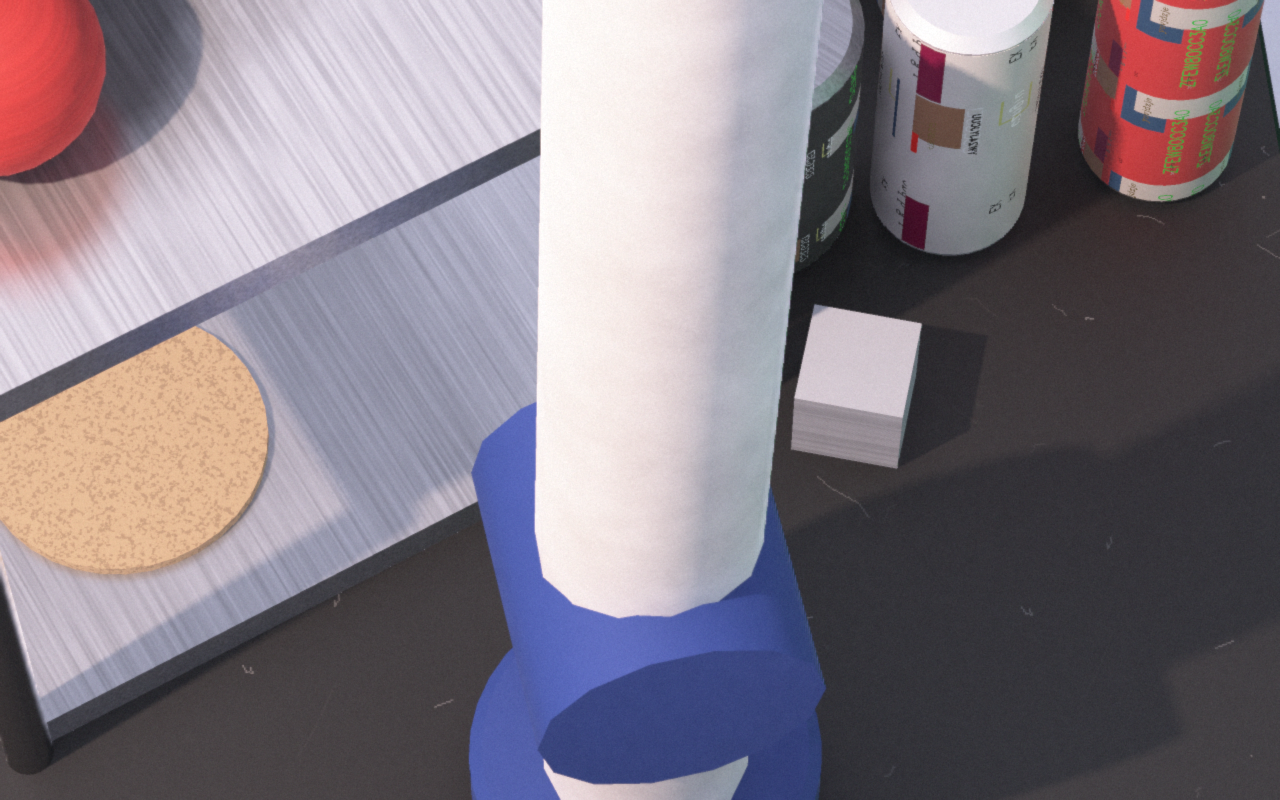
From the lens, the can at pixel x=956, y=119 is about 4.9 feet away.
